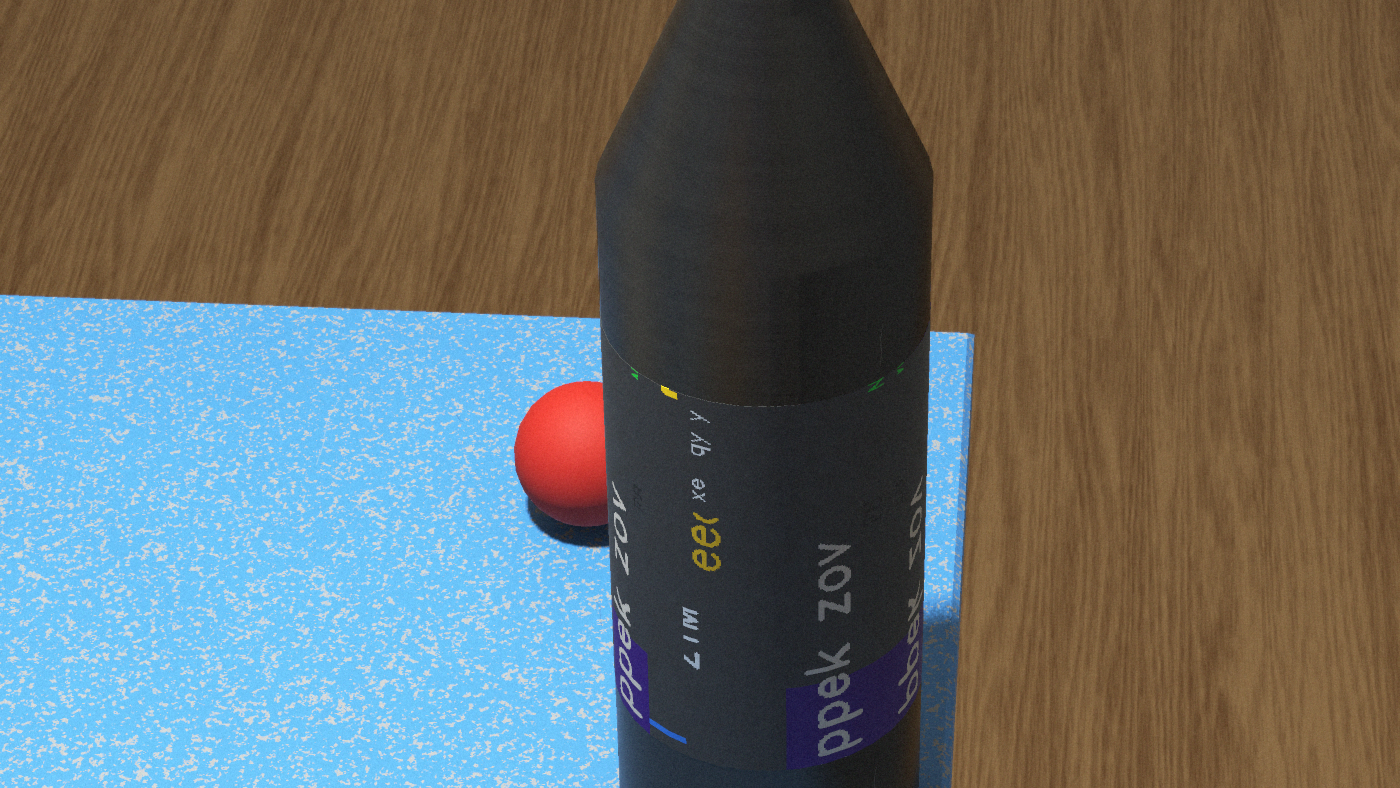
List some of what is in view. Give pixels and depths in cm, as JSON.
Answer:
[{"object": "ball", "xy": [565, 454], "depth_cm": 102.8}]

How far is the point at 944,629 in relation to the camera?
1.02 metres

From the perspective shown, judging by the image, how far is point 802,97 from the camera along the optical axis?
82.0cm

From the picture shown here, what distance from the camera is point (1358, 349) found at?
2337mm

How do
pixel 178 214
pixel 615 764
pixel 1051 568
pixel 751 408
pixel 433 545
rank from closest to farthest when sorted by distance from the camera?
pixel 751 408
pixel 615 764
pixel 433 545
pixel 1051 568
pixel 178 214

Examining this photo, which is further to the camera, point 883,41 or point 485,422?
point 883,41

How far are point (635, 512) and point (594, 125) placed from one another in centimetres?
167.5

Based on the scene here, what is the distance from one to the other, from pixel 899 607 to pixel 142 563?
0.24 meters

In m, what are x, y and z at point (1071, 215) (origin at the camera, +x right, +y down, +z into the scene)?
(0.238, -0.115, 2.456)

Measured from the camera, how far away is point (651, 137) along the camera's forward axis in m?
0.83

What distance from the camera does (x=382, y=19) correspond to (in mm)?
2660

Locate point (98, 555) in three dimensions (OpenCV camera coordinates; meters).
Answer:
(-0.165, 0.044, 1.048)

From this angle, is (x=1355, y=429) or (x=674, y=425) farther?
(x=1355, y=429)

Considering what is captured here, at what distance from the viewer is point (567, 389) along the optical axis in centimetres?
103.9

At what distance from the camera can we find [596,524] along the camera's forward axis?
1.04 m

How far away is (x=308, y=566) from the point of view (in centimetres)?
104.2

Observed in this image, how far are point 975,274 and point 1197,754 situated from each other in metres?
0.45

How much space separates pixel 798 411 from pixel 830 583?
53 millimetres
